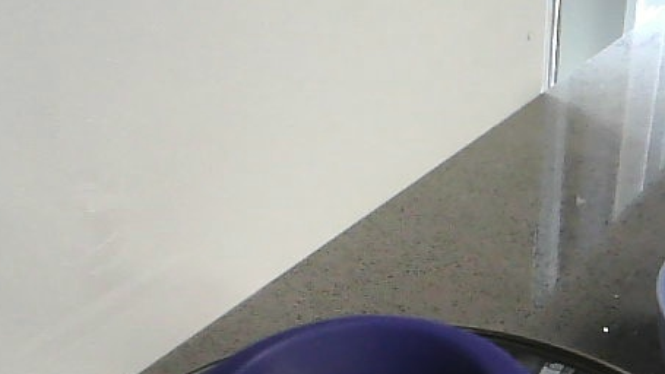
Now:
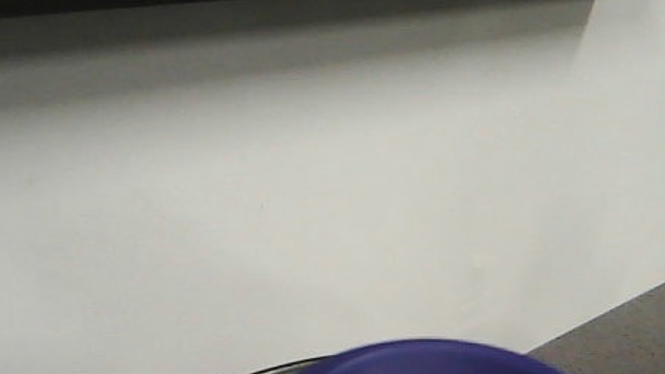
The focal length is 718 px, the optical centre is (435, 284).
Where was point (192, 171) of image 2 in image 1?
out of view
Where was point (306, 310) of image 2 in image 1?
out of view
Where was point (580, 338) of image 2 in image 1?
[303, 274]
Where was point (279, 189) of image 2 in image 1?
out of view
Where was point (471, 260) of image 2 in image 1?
[82, 200]
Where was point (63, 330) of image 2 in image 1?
out of view
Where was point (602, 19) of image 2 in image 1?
out of view
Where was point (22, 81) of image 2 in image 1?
out of view
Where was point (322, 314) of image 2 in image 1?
out of view
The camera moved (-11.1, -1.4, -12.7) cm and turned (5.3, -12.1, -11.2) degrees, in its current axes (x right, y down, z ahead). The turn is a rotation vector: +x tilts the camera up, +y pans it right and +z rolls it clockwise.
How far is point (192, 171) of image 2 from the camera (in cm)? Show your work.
Match in image 1: out of view, so can't triangulate
Depth by eye ≈ 34.9 cm
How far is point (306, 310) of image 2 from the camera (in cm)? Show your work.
Match in image 1: out of view, so can't triangulate
Depth by eye ≈ 42.7 cm
